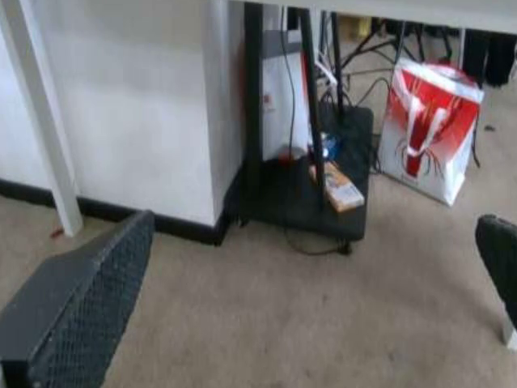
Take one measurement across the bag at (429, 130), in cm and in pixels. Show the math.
Physical size ≈ 27.9 cm
Opposite edges: (384, 121), (471, 140)
Size in pixels = √((471 − 384)² + (140 − 121)²) = 89 px
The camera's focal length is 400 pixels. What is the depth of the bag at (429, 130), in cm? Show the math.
Depth = focal length × physical size ÷ size in pixels = 400 × 27.9 ÷ 89 = 125.4 cm
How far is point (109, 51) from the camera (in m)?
0.969
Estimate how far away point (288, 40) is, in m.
1.229
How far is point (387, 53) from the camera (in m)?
2.313
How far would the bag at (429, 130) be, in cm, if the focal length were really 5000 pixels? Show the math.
Depth = focal length × physical size ÷ size in pixels = 5000 × 27.9 ÷ 89 = 1567.4 cm
